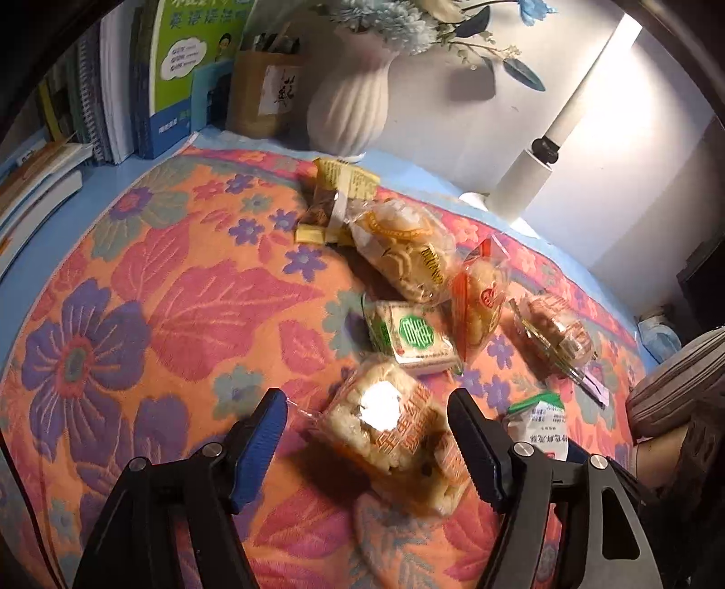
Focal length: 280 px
What distance separates point (318, 269) from the camera (inches)? No need to be exact. Format: JSON
Answer: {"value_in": 7}
How far is point (335, 370) from where the picture was taken (inches)? No need to be exact. Format: JSON
Answer: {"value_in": 6}
Which object lies further away from the lens, point (571, 259) or point (470, 350)? Format: JSON
Answer: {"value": "point (571, 259)"}
Based on this photo, what's the distance between point (470, 350) and point (571, 259) (inches)? No need to be exact. Format: JSON
Answer: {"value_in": 16}
camera to point (458, 341) distance pls
Give it in inches. No need to be exact. Format: JSON
Answer: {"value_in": 7}
quick check: point (572, 211) or point (381, 217) closer to cam? Format: JSON
Answer: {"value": "point (381, 217)"}
